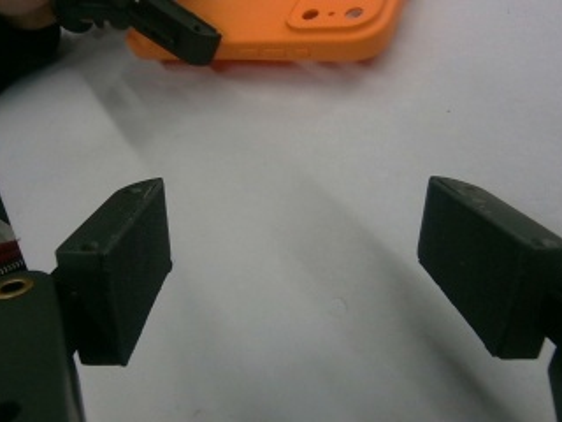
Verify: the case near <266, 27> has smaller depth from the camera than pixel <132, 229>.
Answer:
no
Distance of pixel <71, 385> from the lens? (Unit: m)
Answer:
It's about 0.050 m away.
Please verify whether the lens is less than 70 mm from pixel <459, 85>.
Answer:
no
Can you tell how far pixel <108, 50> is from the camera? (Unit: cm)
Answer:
Around 27.0 cm.
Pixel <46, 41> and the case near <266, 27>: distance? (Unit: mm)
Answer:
Looks like 202 mm.
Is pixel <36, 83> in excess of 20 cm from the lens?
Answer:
yes
